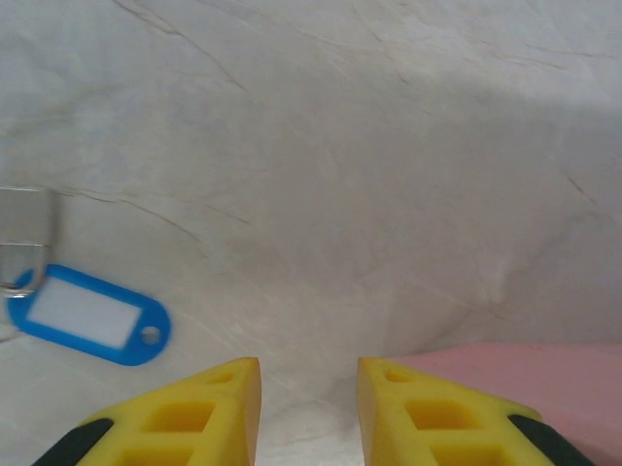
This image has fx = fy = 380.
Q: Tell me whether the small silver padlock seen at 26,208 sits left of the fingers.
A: Yes
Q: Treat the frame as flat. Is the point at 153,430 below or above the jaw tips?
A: Below
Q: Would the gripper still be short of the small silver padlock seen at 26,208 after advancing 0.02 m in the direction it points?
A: Yes
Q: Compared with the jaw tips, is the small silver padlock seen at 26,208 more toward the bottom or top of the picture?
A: Top
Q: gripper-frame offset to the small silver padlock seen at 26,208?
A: Left 0.086 m, then up 0.029 m, then forward 0.040 m
